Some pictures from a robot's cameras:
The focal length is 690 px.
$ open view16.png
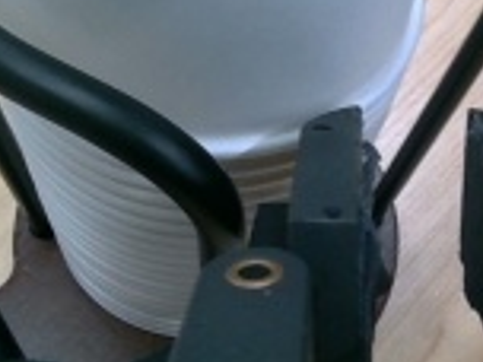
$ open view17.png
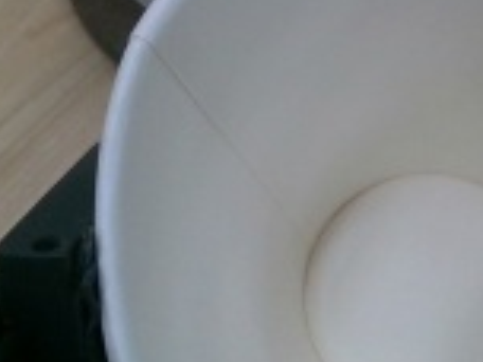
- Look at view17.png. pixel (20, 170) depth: 19.8 centimeters.
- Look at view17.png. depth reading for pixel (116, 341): 6.7 centimeters.
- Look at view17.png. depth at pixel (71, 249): 7.2 centimeters.
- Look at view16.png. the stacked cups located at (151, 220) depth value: 12.0 centimeters.
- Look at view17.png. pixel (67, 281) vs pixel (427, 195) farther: Pixel (427, 195).
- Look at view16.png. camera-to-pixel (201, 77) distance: 9.3 centimeters.
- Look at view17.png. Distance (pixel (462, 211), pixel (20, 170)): 12.7 centimeters.
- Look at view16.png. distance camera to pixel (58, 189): 13.3 centimeters.
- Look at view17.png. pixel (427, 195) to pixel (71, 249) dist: 7.0 centimeters.
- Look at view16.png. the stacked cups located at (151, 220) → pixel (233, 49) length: 4.1 centimeters.
